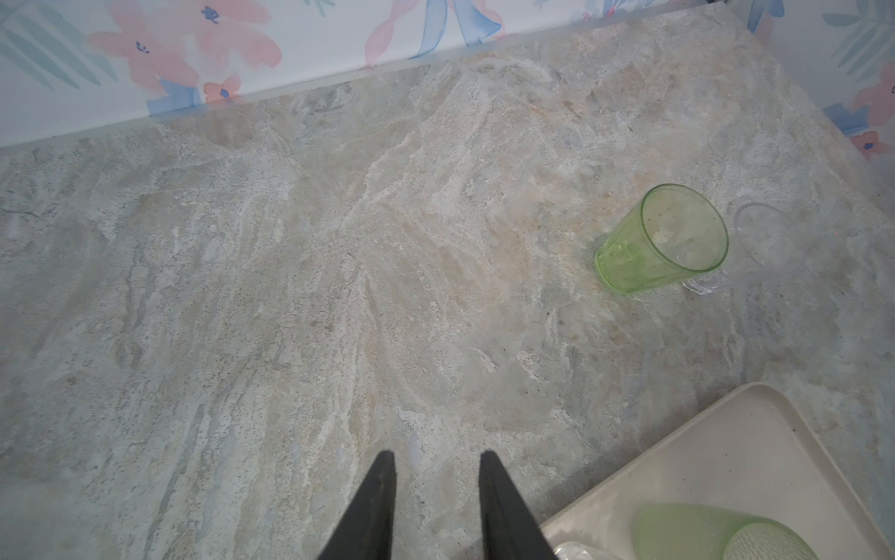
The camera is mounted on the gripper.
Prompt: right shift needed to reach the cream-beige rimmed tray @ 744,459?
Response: Yes.

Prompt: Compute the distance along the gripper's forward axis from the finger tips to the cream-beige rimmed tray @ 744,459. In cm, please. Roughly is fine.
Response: 12 centimeters.

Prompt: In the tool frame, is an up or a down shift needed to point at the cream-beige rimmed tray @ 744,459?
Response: Down.

